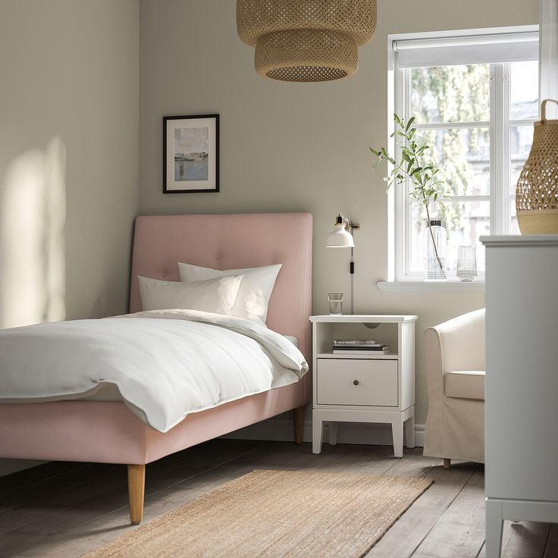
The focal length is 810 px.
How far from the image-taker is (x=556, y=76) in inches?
166

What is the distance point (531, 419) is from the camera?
1925mm

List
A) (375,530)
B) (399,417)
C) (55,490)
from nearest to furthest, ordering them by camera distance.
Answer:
(375,530), (55,490), (399,417)

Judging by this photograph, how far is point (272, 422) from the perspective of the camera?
4.62m

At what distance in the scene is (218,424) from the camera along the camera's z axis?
3242 mm

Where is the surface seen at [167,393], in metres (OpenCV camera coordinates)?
(-0.36, 0.37, 2.62)

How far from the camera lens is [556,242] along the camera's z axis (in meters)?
1.93

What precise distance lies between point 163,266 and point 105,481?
1542 mm

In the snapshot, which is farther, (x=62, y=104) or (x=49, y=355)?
(x=62, y=104)

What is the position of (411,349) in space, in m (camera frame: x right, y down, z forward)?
(0.70, 0.38, 4.31)

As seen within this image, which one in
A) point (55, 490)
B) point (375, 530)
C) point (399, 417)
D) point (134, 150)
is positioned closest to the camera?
point (375, 530)

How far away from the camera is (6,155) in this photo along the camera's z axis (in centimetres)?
363

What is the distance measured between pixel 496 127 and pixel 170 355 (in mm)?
2639

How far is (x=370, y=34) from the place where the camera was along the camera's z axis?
9.41 feet

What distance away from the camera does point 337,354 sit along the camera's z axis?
4172 mm

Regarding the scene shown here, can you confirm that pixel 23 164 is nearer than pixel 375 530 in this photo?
No

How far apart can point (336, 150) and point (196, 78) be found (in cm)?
97

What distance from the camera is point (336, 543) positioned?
2455 millimetres

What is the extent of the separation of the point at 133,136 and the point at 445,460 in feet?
8.57

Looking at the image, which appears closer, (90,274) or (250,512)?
(250,512)

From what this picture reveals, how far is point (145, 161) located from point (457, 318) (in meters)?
2.13

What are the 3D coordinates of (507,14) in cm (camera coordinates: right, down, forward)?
(124, -143, 439)

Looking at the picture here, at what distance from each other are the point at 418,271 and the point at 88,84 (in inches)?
83.2
